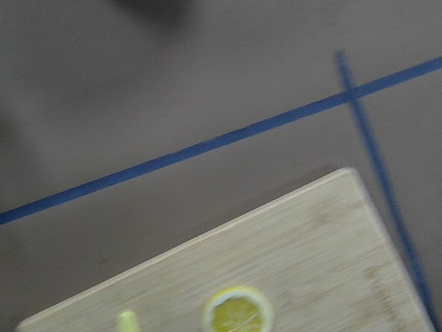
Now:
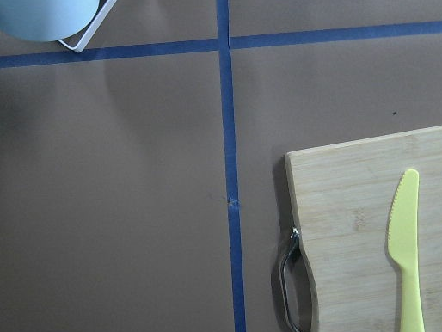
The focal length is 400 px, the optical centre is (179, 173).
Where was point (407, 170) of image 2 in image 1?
[120, 315]
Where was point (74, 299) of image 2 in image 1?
out of view
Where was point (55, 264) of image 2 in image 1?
out of view
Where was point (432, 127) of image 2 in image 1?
[137, 267]
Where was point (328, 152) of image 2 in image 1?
[48, 318]
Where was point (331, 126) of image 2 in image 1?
[53, 286]
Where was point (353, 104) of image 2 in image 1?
[66, 262]
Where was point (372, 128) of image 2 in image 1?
[90, 278]
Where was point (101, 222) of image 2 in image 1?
out of view
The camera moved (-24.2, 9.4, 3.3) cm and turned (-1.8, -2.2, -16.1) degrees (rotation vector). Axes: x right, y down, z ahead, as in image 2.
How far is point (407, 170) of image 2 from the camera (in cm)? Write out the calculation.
Same point in image 1: (120, 315)
Lens distortion: small
Without the rotation = (120, 315) rotated by (1.8, 2.2, 16.1) degrees = (101, 281)
Parallax in x = 101 - 407 = -306 px
Pixels from centre = 101 - 179 = -78 px
Depth = (focal length × move right - pixels from centre × move ahead) / parallax = (400 × (-24.2) - (-78) × 3.3) / (-306) = (-9680 - (-257.4)) / (-306) = -9422.6 / (-306) = 30.8 cm
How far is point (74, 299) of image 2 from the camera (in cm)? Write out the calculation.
Same point in image 1: out of view, so can't triangulate
Estimated depth ≈ 34.3 cm
